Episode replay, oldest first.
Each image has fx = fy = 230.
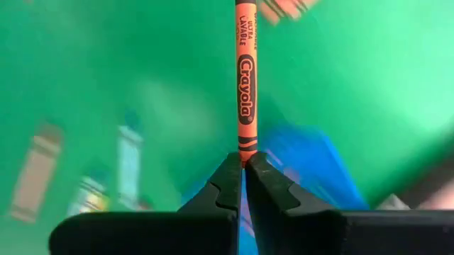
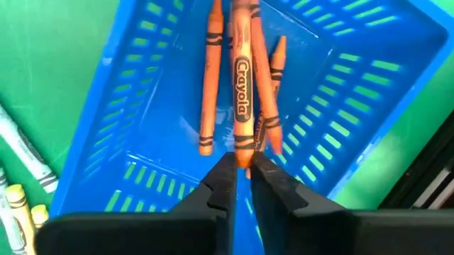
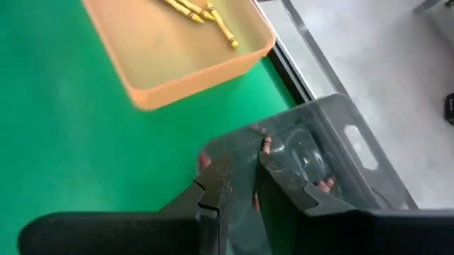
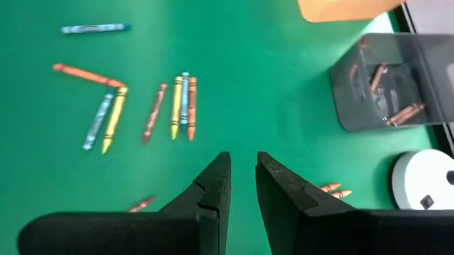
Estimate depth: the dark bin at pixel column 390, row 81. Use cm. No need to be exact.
41
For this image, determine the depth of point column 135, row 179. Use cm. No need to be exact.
30
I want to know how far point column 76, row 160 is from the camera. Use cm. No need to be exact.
29
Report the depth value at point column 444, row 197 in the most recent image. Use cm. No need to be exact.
35
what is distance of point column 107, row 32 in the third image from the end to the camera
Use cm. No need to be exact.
13
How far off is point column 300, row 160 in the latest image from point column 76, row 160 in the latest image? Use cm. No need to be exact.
31
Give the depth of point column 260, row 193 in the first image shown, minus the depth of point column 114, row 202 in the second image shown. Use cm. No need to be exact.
-5
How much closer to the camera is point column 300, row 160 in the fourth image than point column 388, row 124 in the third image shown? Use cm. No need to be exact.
121
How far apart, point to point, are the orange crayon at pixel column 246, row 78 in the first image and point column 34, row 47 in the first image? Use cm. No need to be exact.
15
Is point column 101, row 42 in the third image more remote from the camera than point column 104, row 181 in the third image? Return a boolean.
True
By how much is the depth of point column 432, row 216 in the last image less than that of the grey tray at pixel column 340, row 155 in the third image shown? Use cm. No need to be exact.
27
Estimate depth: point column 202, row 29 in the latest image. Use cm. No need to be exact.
37
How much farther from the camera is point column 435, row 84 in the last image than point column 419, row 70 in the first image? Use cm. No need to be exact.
16
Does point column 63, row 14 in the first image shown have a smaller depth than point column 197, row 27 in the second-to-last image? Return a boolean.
True
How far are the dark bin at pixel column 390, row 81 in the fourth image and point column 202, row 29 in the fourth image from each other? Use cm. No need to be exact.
35
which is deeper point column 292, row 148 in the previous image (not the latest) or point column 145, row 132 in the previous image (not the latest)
point column 292, row 148 in the previous image (not the latest)
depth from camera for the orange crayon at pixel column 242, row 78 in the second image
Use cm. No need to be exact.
10
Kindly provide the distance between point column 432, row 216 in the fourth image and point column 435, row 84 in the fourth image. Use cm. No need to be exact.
50
